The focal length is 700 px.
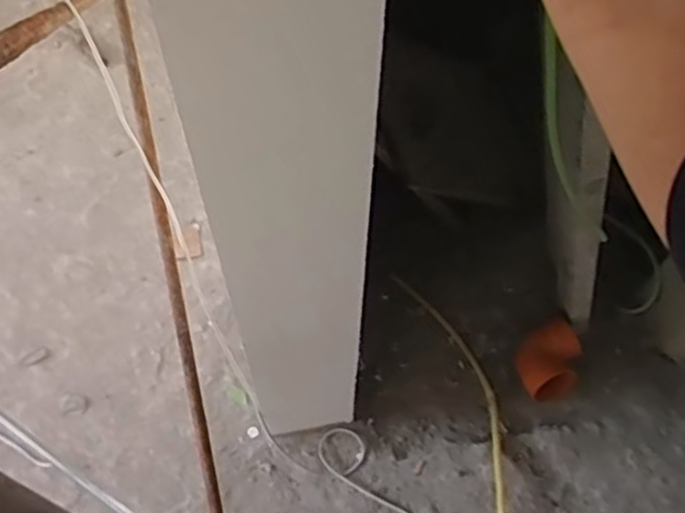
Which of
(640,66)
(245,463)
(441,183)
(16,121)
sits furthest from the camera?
(16,121)

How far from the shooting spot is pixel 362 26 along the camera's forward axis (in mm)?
618

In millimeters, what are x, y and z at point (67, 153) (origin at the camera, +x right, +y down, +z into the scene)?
(-853, -319, 2161)

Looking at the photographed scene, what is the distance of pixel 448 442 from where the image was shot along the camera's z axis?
171.9 cm

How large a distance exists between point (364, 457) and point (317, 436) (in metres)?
0.125

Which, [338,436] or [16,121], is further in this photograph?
[16,121]

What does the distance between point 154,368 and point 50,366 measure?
27.2 centimetres

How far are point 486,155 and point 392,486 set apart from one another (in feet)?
2.775

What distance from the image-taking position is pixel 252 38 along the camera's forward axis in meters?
0.594

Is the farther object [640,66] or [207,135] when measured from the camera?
[207,135]

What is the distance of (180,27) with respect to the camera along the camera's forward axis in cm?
58.0

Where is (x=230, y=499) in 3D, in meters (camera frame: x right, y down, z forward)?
(-0.262, 0.566, 1.636)

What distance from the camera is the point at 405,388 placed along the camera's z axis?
1.791 m

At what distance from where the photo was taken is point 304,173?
744 mm

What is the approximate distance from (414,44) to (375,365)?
801 mm

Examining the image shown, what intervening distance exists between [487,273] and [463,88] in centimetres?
52.4

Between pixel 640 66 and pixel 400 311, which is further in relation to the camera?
pixel 400 311

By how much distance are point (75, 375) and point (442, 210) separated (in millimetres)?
1051

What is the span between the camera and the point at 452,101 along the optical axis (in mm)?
1738

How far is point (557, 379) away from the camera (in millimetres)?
1775

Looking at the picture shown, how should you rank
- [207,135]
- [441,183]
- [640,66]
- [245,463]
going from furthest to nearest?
[441,183]
[245,463]
[207,135]
[640,66]

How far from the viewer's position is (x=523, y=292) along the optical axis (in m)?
1.966

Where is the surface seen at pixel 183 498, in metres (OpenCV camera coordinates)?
(-0.374, 0.569, 1.649)
